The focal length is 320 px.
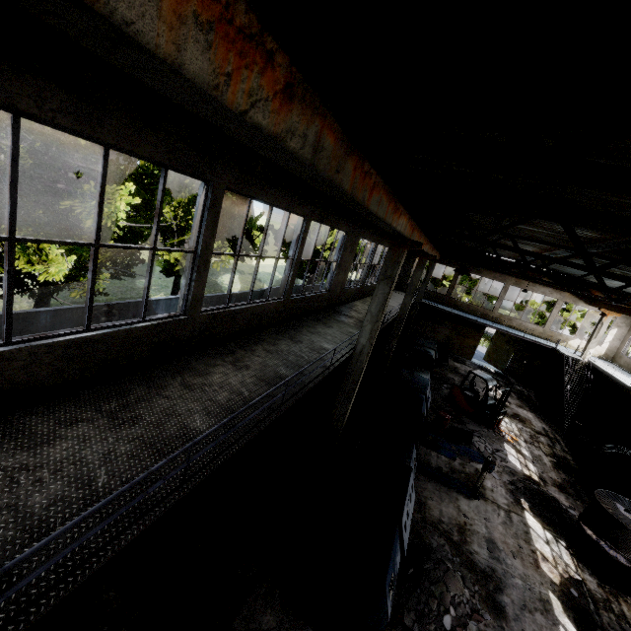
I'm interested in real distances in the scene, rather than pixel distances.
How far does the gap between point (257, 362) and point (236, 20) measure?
650cm

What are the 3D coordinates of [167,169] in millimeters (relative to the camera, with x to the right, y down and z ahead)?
(-2287, -2257, 4863)

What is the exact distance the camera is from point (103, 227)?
34.6ft

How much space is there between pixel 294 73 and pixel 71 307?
32.3 ft

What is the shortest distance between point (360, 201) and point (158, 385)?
449cm

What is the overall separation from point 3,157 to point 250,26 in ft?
31.4

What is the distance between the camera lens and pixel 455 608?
7215 mm

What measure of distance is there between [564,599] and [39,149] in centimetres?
1740

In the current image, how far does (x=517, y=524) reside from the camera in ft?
35.1

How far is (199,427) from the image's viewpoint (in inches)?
189

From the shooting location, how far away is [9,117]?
3180 mm

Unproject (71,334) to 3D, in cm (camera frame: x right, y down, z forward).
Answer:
(-345, 27, 446)

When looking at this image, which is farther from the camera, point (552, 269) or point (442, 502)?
point (552, 269)

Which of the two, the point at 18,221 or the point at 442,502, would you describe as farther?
the point at 442,502

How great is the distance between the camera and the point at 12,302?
3.71 metres

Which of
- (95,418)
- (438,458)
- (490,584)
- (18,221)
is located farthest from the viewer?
(438,458)

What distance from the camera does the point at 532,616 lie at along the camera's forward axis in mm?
7770

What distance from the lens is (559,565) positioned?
31.2 ft

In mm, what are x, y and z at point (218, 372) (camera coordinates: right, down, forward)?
(-1996, 1165, 6484)

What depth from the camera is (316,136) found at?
2.52m

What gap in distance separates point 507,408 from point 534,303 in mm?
37453

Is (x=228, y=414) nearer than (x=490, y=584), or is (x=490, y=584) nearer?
(x=228, y=414)

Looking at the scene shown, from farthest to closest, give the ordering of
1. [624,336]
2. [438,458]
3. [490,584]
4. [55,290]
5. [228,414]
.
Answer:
[624,336], [438,458], [55,290], [490,584], [228,414]
